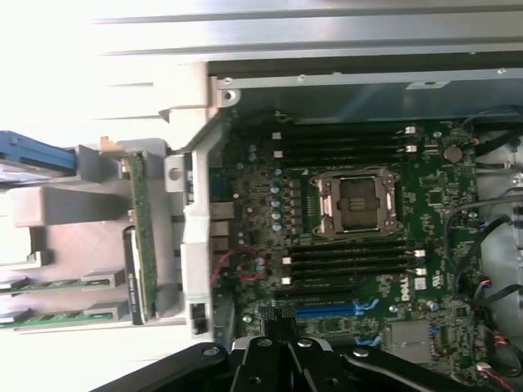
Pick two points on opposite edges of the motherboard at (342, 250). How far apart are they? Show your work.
Actual span ≈ 25.1 cm
Edges: (342, 124), (343, 347)
Span in the image = √((343 − 342)² + (347 − 124)²) = 223 px
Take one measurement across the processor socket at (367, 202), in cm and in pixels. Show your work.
Actual span ≈ 8.4 cm
Edges: (320, 206), (394, 201)
Span in the image = √((394 − 320)² + (206 − 201)²) = 74 px
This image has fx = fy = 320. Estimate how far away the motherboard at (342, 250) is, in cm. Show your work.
Depth = focal length × actual span ÷ span in the image = 320 × 25.1 ÷ 223 = 36.0 cm
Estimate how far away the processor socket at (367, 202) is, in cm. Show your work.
Depth = focal length × actual span ÷ span in the image = 320 × 8.4 ÷ 74 = 36.3 cm
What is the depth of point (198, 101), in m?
0.211
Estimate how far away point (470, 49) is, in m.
0.386
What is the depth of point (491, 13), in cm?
38.9
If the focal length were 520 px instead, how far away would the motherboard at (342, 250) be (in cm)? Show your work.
Depth = focal length × actual span ÷ span in the image = 520 × 25.1 ÷ 223 = 58.5 cm
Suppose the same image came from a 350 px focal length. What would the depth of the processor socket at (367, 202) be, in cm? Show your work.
Depth = focal length × actual span ÷ span in the image = 350 × 8.4 ÷ 74 = 39.7 cm
